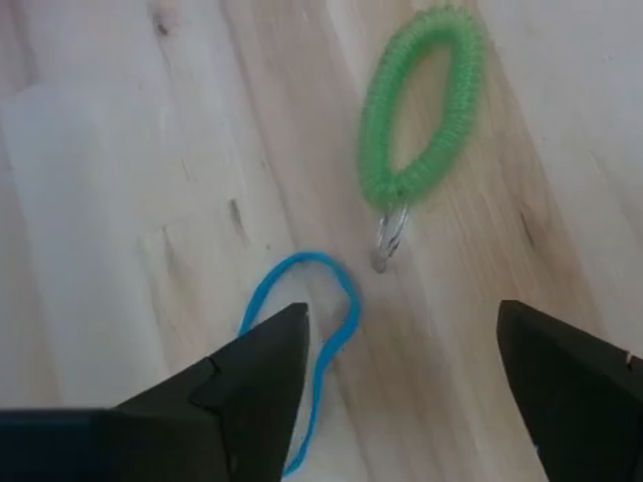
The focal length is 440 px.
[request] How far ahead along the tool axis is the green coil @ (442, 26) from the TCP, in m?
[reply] 0.050 m
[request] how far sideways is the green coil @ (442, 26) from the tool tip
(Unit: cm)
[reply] right: 1.2 cm
